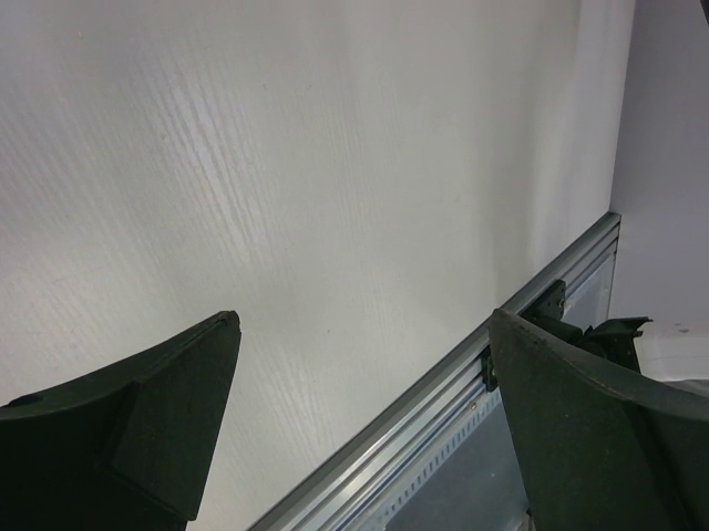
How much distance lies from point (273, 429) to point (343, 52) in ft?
0.91

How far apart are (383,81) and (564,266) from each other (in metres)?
0.45

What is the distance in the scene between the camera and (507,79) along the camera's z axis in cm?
41.1

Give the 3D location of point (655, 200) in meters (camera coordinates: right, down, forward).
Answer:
(0.476, -0.106, 0.690)

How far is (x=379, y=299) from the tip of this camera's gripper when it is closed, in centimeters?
22.7

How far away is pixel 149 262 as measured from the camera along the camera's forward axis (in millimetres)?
236

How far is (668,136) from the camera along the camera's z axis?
0.63 metres

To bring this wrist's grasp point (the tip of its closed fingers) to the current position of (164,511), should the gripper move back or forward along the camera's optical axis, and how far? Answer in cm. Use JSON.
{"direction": "back", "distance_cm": 5.4}

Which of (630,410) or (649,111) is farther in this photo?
(649,111)

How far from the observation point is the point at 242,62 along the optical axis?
0.784ft

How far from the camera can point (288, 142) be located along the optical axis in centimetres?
27.3

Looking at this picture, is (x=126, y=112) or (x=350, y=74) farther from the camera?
(x=350, y=74)

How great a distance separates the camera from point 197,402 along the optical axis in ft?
0.37

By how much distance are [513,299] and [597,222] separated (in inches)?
10.83

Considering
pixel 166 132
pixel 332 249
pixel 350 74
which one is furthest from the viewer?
pixel 332 249

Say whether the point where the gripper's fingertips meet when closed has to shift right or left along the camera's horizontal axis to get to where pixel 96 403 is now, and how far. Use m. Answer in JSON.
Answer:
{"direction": "left", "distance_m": 0.045}

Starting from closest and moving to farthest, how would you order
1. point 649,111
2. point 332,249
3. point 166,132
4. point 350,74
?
point 166,132
point 350,74
point 332,249
point 649,111

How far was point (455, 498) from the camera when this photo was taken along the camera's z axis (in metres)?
0.60

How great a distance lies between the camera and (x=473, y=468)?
61.4 cm

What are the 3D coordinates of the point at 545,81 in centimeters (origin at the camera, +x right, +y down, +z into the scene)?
(19.8, -19.8, 45.8)

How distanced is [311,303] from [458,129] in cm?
20.2

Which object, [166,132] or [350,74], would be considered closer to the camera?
[166,132]

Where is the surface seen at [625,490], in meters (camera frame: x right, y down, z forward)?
(0.044, 0.037, 0.071)

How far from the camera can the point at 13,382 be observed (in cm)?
20.9

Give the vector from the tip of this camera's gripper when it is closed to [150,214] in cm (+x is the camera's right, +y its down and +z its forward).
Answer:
(-11.3, -4.7, 8.0)

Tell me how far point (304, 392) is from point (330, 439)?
2.78 inches

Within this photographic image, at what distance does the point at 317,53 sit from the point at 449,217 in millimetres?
200
